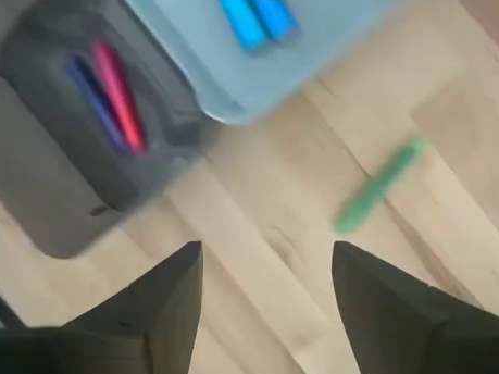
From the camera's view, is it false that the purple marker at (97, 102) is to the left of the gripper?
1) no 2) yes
1
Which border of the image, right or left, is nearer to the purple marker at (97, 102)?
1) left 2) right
1
